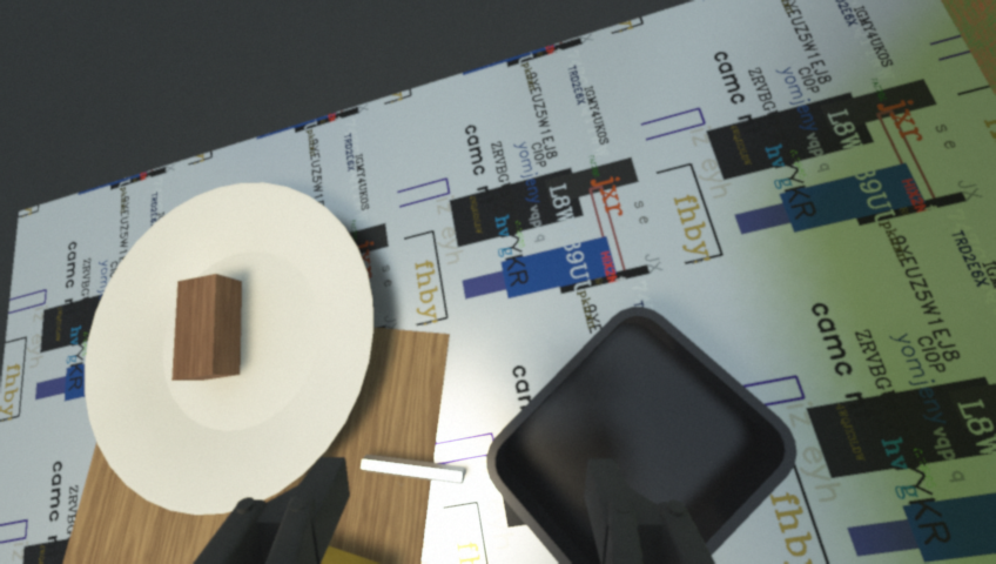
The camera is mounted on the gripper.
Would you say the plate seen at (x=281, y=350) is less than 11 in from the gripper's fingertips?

yes

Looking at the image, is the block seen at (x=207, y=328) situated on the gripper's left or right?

left

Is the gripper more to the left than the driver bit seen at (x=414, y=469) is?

no

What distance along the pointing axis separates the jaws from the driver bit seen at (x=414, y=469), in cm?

8.4 cm

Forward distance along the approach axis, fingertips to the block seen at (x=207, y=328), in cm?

13.3 cm

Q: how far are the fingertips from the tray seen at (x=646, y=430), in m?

0.127 m

